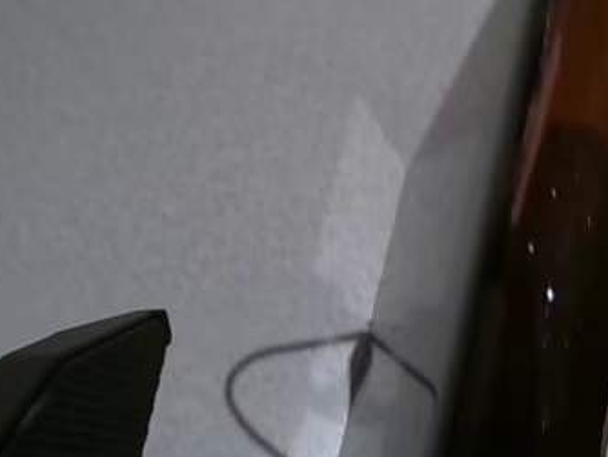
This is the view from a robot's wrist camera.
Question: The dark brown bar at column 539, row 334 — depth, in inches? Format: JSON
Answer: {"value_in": 7.7}

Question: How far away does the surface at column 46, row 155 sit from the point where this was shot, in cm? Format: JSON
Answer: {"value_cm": 64.2}

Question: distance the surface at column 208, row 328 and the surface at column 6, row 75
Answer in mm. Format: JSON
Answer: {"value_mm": 297}

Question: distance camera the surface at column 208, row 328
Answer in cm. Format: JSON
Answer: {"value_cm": 58.6}

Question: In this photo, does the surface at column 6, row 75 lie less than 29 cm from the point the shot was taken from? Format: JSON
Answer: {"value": false}

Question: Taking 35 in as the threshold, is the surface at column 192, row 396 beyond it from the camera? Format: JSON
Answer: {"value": false}

